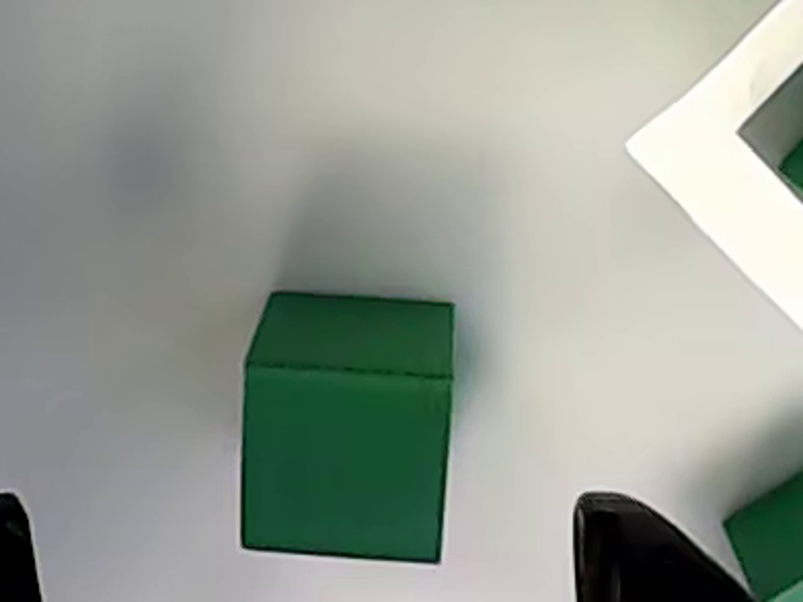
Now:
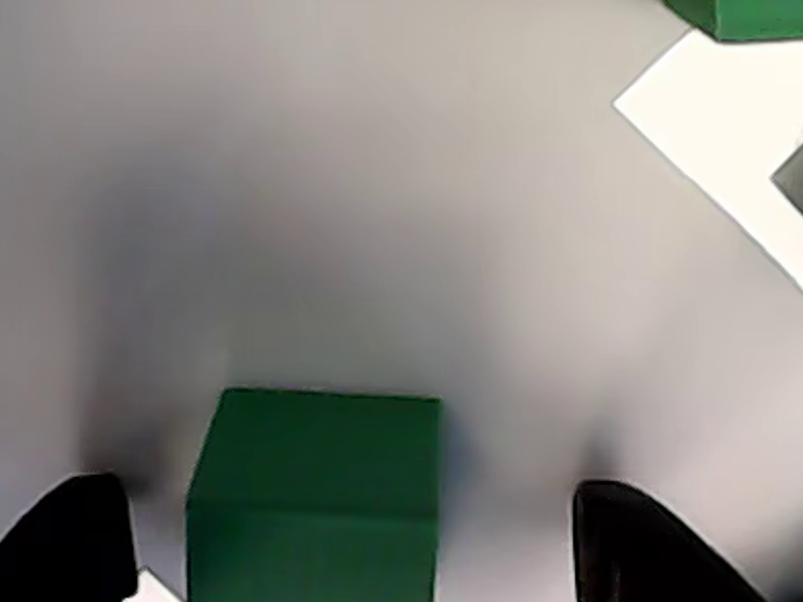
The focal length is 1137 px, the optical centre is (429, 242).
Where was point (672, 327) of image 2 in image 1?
[649, 244]
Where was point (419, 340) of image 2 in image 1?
[436, 250]
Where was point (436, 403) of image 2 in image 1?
[451, 307]
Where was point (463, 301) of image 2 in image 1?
[473, 217]
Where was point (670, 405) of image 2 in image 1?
[648, 313]
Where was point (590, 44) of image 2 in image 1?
[580, 4]
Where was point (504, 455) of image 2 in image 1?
[506, 354]
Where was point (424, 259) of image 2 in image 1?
[441, 181]
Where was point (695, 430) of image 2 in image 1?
[670, 336]
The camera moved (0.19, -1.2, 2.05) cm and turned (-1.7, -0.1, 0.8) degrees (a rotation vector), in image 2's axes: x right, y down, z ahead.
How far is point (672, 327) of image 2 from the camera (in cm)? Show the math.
Match in image 1: (649, 244)
Lens distortion: small
Corrected for the turn = (649, 244) rotated by (1.7, 0.1, -0.8) degrees = (651, 207)
Disparity in y = 207 - 327 = -120 px
Pixels from centre = 207 - 242 = -35 px
Depth = (focal length · move down - pixels from centre · move ahead) / disparity = (1137 · (-1.2) - (-35) · 2.05) / (-120) = (-1364.4 - (-71.75)) / (-120) = -1292.65 / (-120) = 10.8 cm
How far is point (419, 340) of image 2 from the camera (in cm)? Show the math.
Match in image 1: (436, 250)
Lens distortion: small
Corrected for the turn = (436, 250) rotated by (1.7, 0.1, -0.8) degrees = (438, 216)
Disparity in y = 216 - 340 = -124 px
Pixels from centre = 216 - 242 = -26 px
Depth = (focal length · move down - pixels from centre · move ahead) / disparity = (1137 · (-1.2) - (-26) · 2.05) / (-124) = (-1364.4 - (-53.3)) / (-124) = -1311.1 / (-124) = 10.6 cm
